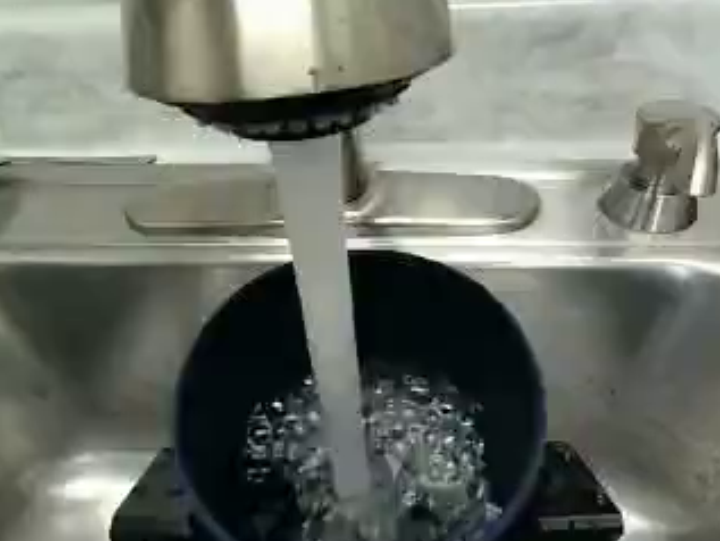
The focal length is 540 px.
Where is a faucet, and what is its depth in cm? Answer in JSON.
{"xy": [648, 198], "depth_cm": 30.7}
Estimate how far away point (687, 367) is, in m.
0.311
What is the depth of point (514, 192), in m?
0.337
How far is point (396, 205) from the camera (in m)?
0.331
